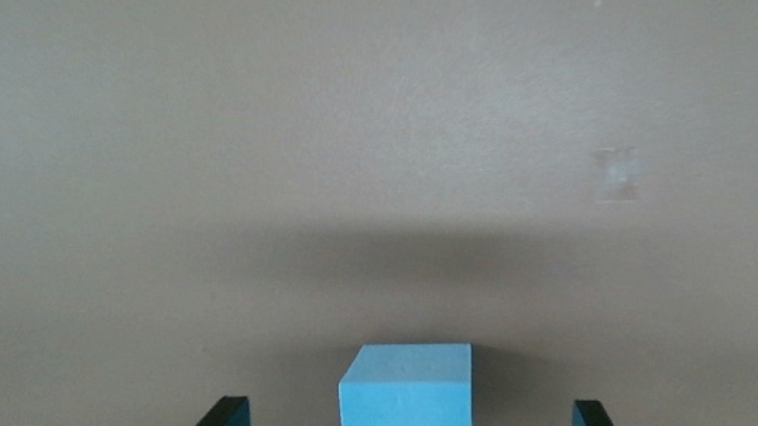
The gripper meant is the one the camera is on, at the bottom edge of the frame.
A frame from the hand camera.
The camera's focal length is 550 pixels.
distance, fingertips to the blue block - 101mm
